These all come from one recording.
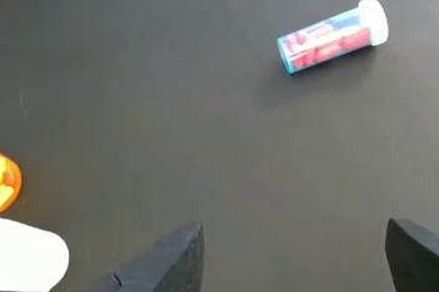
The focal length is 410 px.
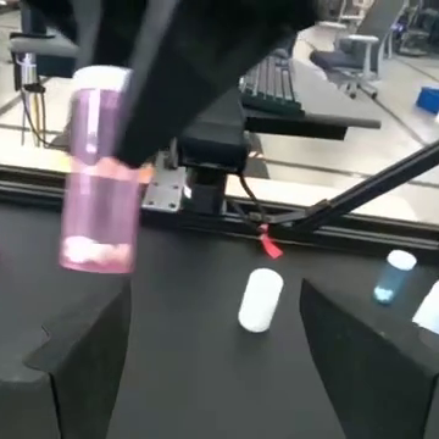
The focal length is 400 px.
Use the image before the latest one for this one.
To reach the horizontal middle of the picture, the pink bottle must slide left.
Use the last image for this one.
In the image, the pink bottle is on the left.
